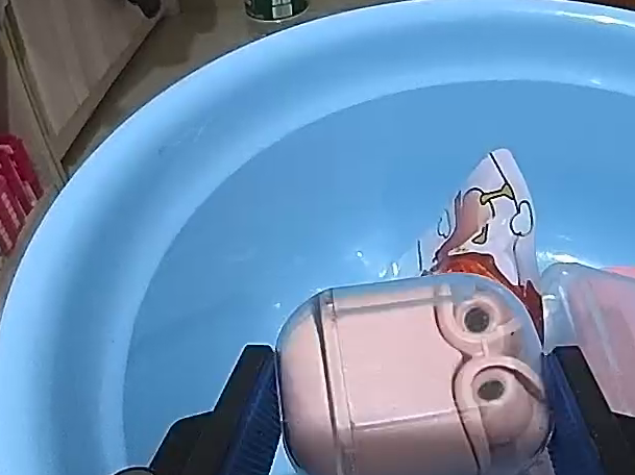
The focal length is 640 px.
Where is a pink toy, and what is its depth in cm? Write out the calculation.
Position in the image: (411, 384)
Edges: (282, 408), (539, 372)
Apparent size = sqrt((539 - 282)^2 + (408 - 372)^2) = 260 px
Physical size: about 4.4 cm
Depth = focal length * physical size / apparent size = 640 * 4.4 / 260 = 10.8 cm
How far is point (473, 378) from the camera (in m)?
0.102
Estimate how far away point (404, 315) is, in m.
0.108
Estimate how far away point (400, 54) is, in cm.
21.7
